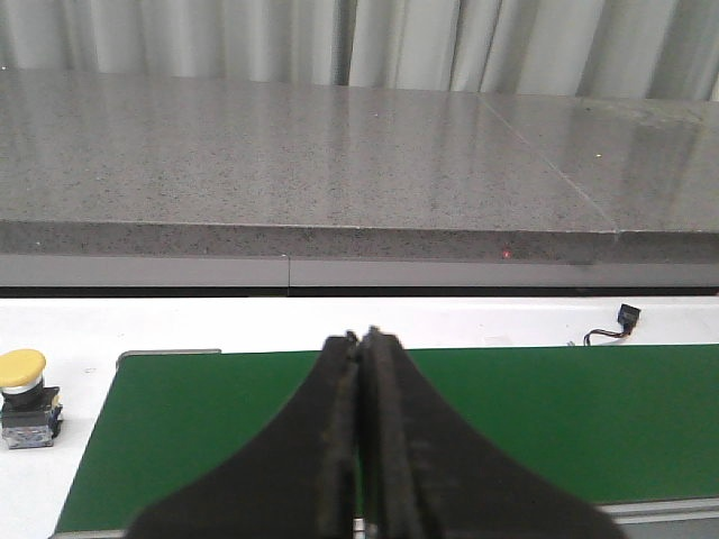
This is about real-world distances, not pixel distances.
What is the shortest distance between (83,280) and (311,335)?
0.856 ft

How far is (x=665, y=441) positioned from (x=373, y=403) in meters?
0.389

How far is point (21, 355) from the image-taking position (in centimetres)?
42.4

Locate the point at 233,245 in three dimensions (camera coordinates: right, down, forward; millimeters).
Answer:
(-138, 1, 596)

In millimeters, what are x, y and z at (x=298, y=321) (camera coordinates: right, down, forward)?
(-68, 84, 601)

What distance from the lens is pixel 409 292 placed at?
661mm

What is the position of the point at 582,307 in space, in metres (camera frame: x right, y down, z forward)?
(0.265, 0.075, 0.661)

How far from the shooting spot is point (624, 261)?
2.140 feet

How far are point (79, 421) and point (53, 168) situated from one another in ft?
1.125

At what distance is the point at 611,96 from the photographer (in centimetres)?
129.0

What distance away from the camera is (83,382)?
50.4 centimetres

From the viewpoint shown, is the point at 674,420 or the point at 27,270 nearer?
the point at 674,420

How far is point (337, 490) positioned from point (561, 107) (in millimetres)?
1184

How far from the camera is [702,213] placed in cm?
68.6

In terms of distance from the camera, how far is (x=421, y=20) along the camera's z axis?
1.124 metres

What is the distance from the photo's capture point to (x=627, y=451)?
0.386m

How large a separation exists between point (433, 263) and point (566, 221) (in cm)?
16.3

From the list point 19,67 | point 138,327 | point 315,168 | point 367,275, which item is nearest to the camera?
point 138,327

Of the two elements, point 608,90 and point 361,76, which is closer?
point 361,76

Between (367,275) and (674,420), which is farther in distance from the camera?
(367,275)

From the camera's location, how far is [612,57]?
1260mm

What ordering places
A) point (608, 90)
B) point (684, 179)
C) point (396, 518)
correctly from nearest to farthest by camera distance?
point (396, 518) → point (684, 179) → point (608, 90)
